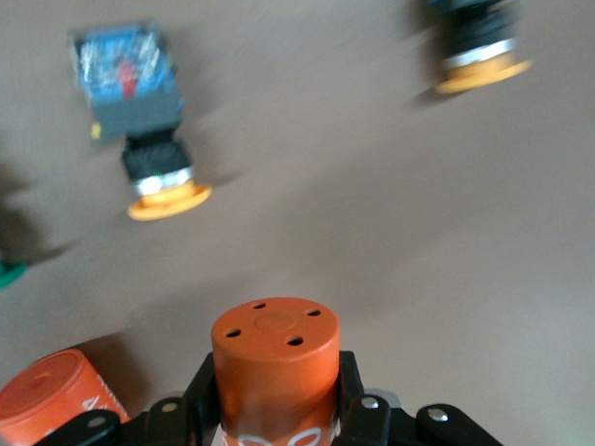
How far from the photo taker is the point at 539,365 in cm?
30.9

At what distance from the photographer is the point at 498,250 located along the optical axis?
25.8cm

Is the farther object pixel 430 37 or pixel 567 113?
pixel 567 113

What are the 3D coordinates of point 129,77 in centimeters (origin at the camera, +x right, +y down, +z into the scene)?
(-6.9, -5.9, 15.6)

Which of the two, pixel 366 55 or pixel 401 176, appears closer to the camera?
pixel 366 55

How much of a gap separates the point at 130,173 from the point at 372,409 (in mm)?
136

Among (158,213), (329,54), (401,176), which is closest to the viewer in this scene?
(158,213)

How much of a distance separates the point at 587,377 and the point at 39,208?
438 millimetres

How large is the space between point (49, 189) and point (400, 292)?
0.695ft

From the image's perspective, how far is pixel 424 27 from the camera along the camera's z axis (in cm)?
19.9

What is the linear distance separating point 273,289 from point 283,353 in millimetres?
115

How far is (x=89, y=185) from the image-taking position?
19.0cm

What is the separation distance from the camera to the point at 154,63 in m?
0.157

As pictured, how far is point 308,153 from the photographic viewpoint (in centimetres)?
20.7

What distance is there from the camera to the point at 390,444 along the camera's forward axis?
0.335 ft

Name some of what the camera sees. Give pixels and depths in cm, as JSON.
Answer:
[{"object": "orange cylinder", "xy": [277, 357], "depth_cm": 11.4}]

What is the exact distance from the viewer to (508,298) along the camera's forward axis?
0.275m

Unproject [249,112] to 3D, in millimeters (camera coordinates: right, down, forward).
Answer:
(-24, -56, 194)
